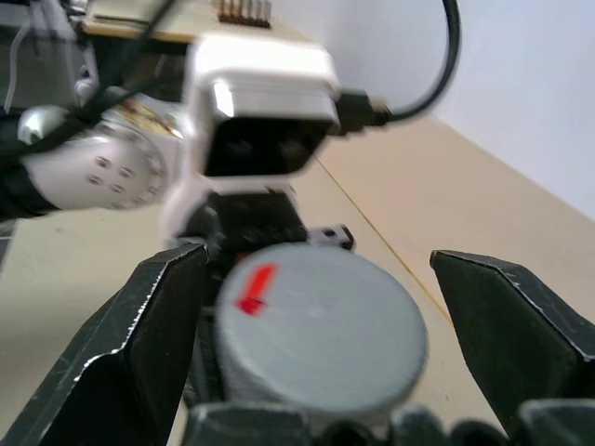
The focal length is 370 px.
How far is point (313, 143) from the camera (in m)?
0.129
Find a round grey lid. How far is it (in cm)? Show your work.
Position in the image: (321, 334)
Edges: (216, 316), (425, 342)
Span in pixels = √((425 − 216)² + (342 − 316)²) = 211 px
Actual span ≈ 4.9 cm
Depth = focal length × actual span / span in pixels = 370 × 4.9 / 211 = 8.6 cm
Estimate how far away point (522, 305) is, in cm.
6.7
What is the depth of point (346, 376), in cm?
7.6
